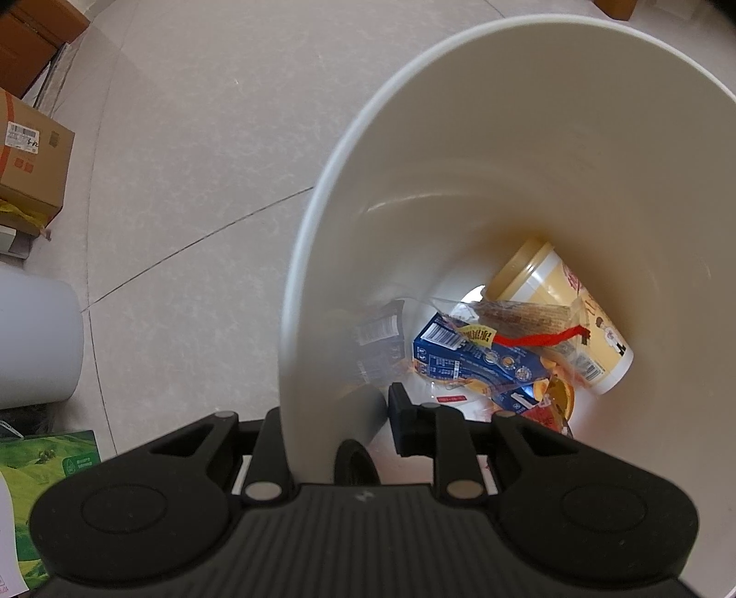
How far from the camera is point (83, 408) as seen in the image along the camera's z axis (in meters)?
0.383

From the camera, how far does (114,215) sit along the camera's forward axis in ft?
1.270

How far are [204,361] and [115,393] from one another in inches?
6.77

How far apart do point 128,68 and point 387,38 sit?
591mm

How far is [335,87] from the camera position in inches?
13.48

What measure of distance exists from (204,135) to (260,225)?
0.174 m

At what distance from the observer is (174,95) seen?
39.7 cm

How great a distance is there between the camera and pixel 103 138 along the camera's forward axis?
43.1 cm

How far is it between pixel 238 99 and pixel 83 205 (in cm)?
33.3

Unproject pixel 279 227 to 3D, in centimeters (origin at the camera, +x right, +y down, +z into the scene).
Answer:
(-8.9, -8.2, 33.2)

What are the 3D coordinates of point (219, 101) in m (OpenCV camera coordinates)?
(-0.202, -0.282, 0.373)

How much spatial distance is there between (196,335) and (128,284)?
0.469 ft

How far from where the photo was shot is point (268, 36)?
14.95 inches

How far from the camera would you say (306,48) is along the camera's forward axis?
361 millimetres

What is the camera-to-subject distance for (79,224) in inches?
16.10

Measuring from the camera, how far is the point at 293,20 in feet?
1.238

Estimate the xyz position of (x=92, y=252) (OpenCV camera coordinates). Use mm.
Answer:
(-418, -87, 391)

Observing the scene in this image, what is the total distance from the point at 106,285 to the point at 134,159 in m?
0.193
